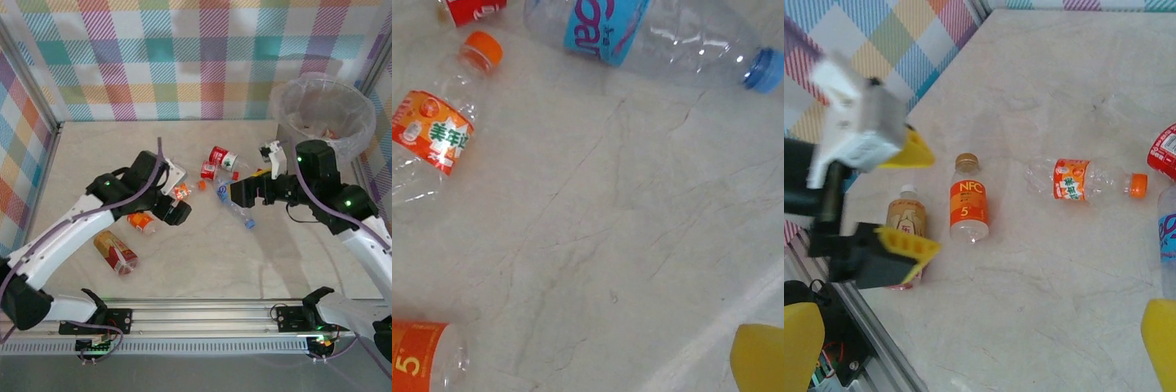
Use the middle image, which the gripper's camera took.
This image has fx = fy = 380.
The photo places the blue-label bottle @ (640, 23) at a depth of 10.0 in.
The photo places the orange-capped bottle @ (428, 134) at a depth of 10.1 in.
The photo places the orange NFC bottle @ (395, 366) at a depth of 9.0 in.
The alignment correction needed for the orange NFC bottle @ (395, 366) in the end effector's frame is 3.5 in to the left and 4.6 in down.
